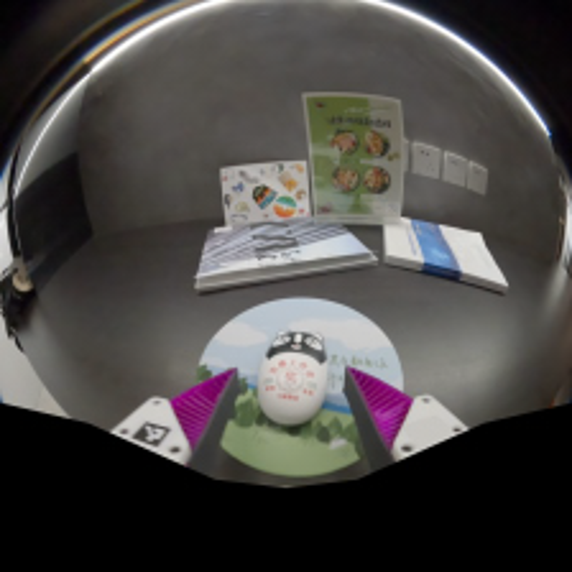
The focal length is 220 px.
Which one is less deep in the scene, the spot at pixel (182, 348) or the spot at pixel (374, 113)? the spot at pixel (182, 348)
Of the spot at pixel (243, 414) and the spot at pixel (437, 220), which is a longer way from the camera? the spot at pixel (437, 220)
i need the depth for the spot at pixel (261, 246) 0.416 meters
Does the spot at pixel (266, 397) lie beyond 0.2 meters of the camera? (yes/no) no
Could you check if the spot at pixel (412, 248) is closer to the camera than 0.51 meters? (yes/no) yes
